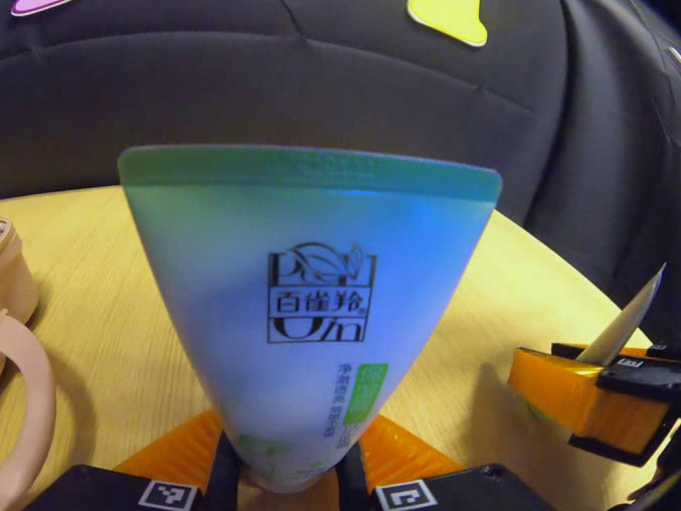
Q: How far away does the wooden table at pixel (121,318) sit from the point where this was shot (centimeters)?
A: about 18.2 cm
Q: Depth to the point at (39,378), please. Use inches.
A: about 3.2 in
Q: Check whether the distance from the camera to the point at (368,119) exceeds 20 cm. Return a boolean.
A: true
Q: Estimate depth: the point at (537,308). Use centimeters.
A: about 27.0 cm
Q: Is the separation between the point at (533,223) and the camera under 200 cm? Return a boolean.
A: true
